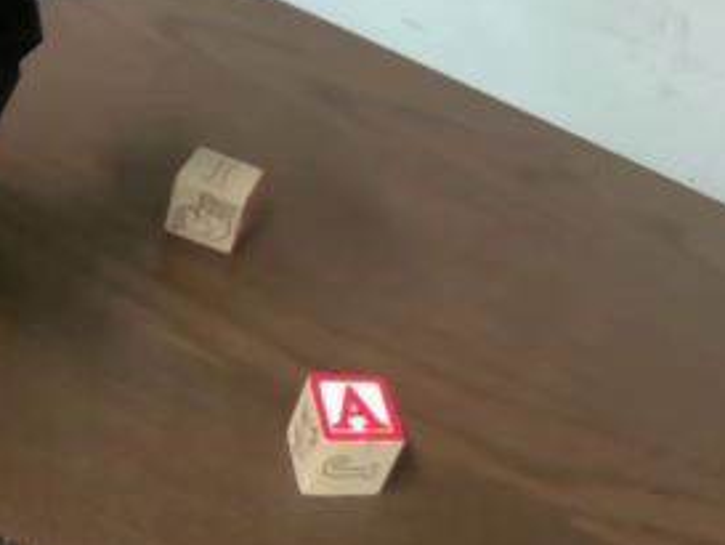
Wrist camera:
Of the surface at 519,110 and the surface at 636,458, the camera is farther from the surface at 519,110.
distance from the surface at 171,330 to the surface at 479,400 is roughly 5.1 inches
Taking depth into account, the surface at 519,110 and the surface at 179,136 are 10.3 inches apart.
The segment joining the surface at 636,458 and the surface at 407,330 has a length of 4.5 inches.
